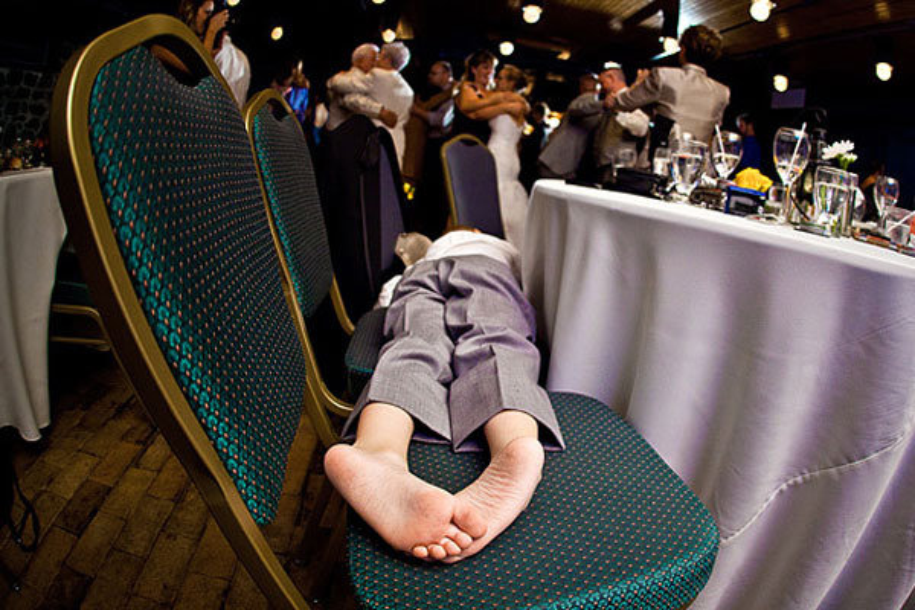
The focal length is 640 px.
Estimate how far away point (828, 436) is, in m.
0.854
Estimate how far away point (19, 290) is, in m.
1.561
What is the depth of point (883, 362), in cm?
78.2
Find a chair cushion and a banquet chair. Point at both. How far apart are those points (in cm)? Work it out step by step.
Chair cushion: at (203, 263), depth ~ 58.5 cm
Banquet chair: at (307, 250), depth ~ 109.7 cm
Gap across the image ~ 6.1 cm
Depth gap = 109.7 - 58.5 = 51.2 cm
Total distance = sqrt(gap across the image**2 + depth gap**2) = sqrt(6.1**2 + 51.2**2) = 51.6 cm
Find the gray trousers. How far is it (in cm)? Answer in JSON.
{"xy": [459, 354], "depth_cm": 98.7}
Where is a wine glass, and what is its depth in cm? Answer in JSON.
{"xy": [790, 160], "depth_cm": 130.7}
